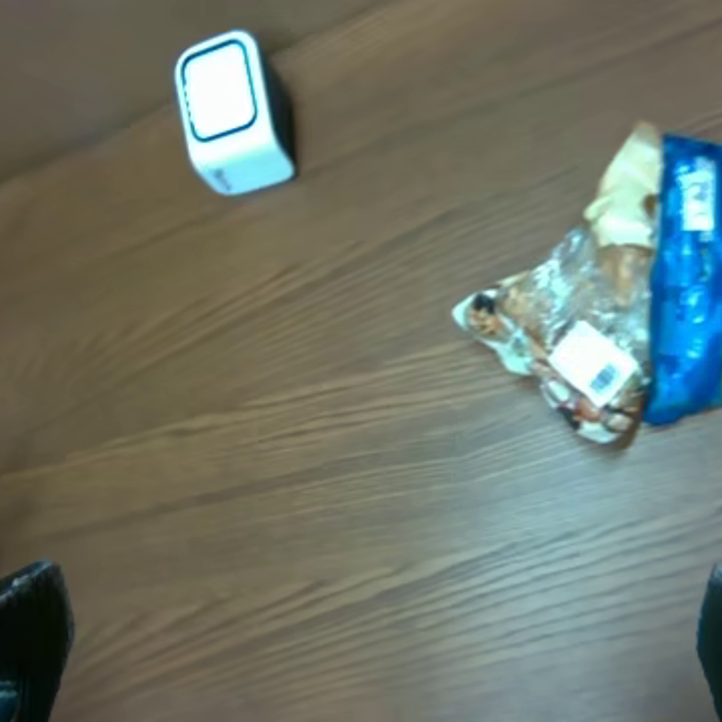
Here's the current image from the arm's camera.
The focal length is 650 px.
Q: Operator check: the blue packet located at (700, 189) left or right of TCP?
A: Right.
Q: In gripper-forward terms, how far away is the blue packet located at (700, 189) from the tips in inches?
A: Approx. 13.8 in.
